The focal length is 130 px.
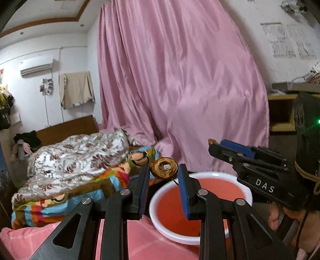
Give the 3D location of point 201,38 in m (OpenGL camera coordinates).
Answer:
(0.247, 0.564, -0.614)

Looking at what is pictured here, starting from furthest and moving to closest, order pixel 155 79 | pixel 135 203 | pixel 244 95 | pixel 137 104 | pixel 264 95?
pixel 137 104 → pixel 155 79 → pixel 244 95 → pixel 264 95 → pixel 135 203

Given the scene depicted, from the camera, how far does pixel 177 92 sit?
2.437 feet

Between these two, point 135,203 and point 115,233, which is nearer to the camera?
point 115,233

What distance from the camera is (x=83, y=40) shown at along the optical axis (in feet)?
7.257

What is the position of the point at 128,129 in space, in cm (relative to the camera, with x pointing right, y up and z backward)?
(-34.3, 0.6, -136.4)

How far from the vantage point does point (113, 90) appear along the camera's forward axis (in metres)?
1.541

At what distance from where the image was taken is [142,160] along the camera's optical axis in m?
0.789

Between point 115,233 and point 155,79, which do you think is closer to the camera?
point 115,233

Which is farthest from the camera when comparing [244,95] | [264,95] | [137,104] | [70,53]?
[70,53]

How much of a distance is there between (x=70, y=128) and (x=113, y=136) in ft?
4.976

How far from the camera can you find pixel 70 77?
2.013 meters

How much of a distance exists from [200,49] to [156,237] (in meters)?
0.858

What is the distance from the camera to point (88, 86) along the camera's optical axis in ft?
7.528

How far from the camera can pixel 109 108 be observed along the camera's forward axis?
1687 mm

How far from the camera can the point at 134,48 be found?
123.4cm

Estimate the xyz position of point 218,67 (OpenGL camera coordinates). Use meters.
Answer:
(0.296, 0.317, -0.548)

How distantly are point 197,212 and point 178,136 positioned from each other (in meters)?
0.662

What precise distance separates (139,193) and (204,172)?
1.333ft

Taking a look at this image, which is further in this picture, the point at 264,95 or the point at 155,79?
the point at 155,79

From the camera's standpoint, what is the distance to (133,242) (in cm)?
16.8

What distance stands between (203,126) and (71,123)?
247.7cm

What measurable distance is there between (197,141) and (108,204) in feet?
2.023
